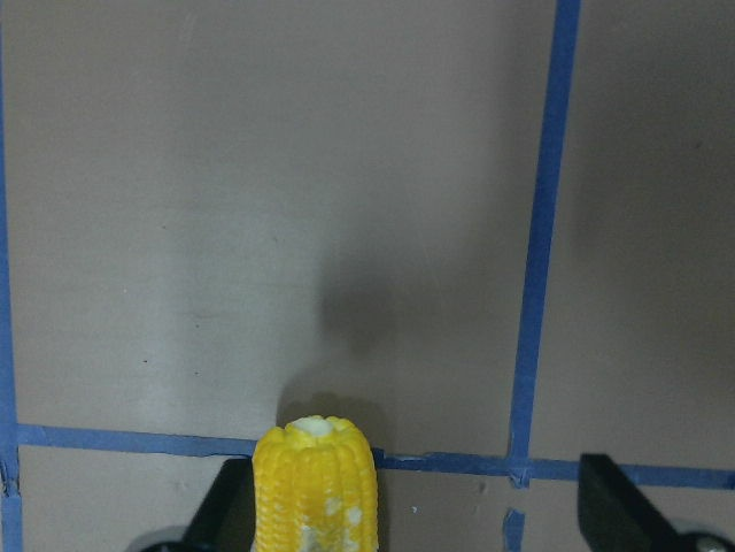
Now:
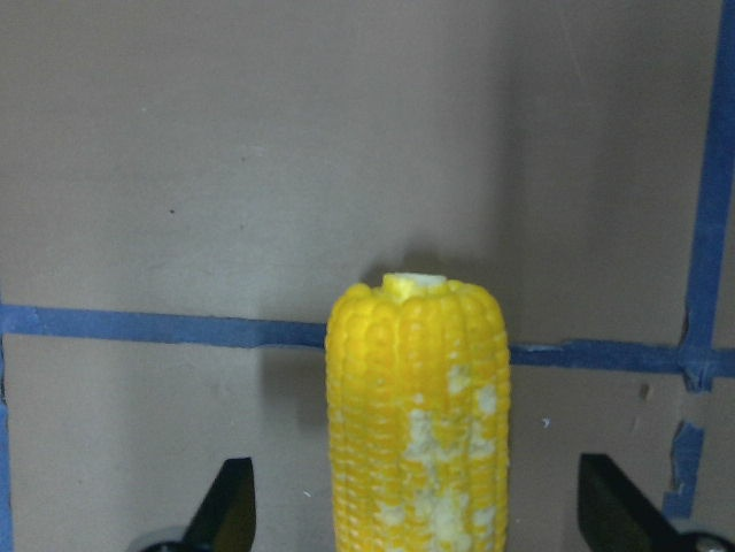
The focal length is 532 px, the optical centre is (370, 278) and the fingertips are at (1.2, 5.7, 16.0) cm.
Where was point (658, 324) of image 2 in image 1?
[491, 442]
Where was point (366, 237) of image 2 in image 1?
[286, 381]
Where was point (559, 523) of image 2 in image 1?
out of view
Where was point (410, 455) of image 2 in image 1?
out of view
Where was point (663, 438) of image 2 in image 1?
[496, 520]
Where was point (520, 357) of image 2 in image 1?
[395, 464]
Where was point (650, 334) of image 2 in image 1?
[485, 448]
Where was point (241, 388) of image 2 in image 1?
[196, 484]
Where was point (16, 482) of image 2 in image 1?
out of view
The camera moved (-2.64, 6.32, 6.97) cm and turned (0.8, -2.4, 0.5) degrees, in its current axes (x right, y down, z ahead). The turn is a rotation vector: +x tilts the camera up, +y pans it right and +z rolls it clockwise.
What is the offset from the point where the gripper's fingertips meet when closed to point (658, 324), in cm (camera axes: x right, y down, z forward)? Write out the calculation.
Same point in image 1: (491, 442)
Lens distortion: small
With the camera's turn undone = (491, 442) rotated by (-0.8, 2.4, -0.5) degrees = (517, 451)
Shift in x = 517 - 658 = -141 px
Pixels from centre = 517 - 370 = 147 px
Depth = (focal length * move right - pixels from centre * move ahead) / shift = (532 * (-2.64) - 147 * 6.97) / (-141) = (-1404.48 - 1024.59) / (-141) = -2429.07 / (-141) = 17.2 cm
Right of the camera = (x - centre x) * depth / focal length = (658 - 370) * 17.2 / 532 = 9.3 cm
Down from the camera = (y - centre y) * depth / focal length = (324 - 278) * 17.2 / 532 = 1.5 cm
Offset = (right, down, depth) - fingertips = (9.3, 1.5, 17.2) - (1.2, 5.7, 16.0) = (8.1, -4.2, 1.2) cm
Between the fingers? no
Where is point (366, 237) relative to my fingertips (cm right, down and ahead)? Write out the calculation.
Same point in image 1: (286, 381)
Lens distortion: small
With the camera's turn undone = (286, 381) rotated by (-0.8, 2.4, -0.5) degrees = (309, 389)
Shift in y = 389 - 237 = 152 px
Pixels from centre = 389 - 278 = 111 px
Depth = (focal length * move down - pixels from centre * move ahead) / shift = (532 * 6.32 - 111 * 6.97) / 152 = (3362.24 - 773.67) / 152 = 2588.57 / 152 = 17.0 cm
Right of the camera = (x - centre x) * depth / focal length = (366 - 370) * 17.0 / 532 = -0.1 cm
Down from the camera = (y - centre y) * depth / focal length = (237 - 278) * 17.0 / 532 = -1.3 cm
Offset = (right, down, depth) - fingertips = (-0.1, -1.3, 17.0) - (1.2, 5.7, 16.0) = (-1.3, -7.0, 1.0) cm
Between the fingers? no
